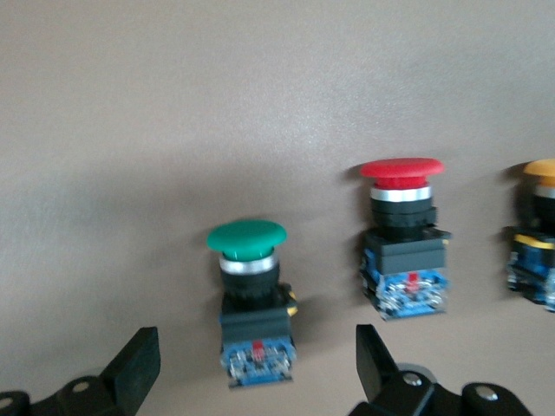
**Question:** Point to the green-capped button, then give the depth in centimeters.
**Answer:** (247, 299), 15.9 centimetres

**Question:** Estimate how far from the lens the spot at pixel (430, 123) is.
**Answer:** about 17.9 centimetres

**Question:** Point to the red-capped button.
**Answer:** (403, 234)

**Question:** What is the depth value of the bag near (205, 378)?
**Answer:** I don't see the bag anywhere in the frame.

